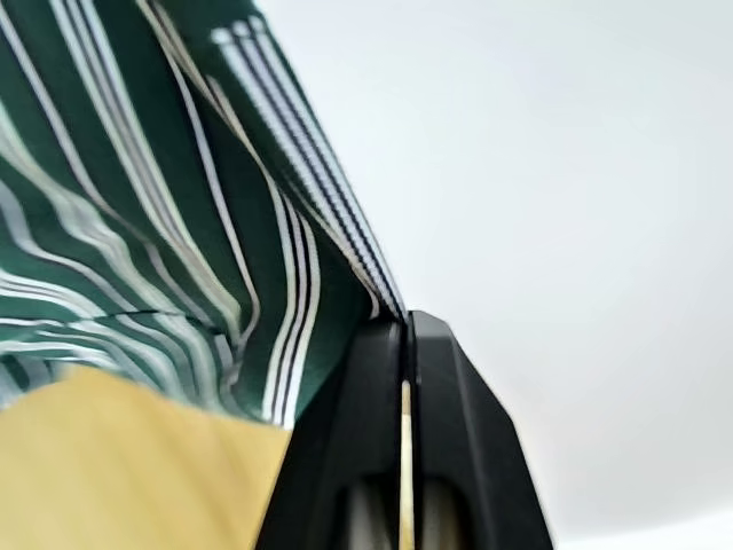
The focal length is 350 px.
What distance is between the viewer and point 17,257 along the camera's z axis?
137 millimetres

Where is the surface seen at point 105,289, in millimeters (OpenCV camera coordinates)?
(-118, -2, 152)

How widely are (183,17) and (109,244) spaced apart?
9.8cm

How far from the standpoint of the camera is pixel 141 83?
0.087m

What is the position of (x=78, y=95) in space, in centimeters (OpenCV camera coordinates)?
(-7.8, -5.2, 9.0)

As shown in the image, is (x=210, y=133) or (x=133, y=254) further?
(x=133, y=254)

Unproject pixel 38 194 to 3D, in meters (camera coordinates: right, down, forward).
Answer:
(-0.112, -0.033, 0.114)

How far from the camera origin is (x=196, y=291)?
0.130 metres

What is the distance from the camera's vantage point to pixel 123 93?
89 mm

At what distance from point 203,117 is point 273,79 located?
33mm

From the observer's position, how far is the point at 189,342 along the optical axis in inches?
6.20

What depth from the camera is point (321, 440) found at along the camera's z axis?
0.059 metres

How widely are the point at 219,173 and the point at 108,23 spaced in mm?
39

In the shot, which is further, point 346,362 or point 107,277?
point 107,277

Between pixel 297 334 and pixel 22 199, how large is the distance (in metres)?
0.105

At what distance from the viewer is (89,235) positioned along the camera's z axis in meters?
0.129

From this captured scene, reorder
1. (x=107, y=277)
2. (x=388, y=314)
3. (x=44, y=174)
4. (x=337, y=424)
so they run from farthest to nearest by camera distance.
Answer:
(x=107, y=277) → (x=44, y=174) → (x=388, y=314) → (x=337, y=424)

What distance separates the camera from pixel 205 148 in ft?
0.304

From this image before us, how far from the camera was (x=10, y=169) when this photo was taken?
0.108 m

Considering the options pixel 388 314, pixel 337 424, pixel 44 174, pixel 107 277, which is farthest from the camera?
pixel 107 277

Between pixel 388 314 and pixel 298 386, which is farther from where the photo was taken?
pixel 298 386

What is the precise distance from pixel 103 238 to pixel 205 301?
0.140 feet
